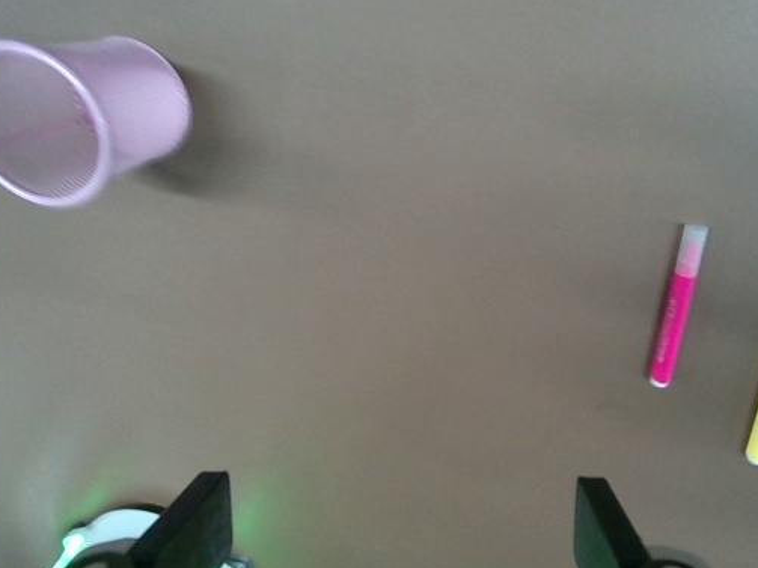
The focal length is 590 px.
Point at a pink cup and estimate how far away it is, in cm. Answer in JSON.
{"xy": [59, 118], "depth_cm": 39.0}
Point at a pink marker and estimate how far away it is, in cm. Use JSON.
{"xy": [695, 232], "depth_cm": 39.8}
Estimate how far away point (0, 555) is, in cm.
66.8
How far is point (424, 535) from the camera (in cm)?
57.5
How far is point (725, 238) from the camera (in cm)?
40.6
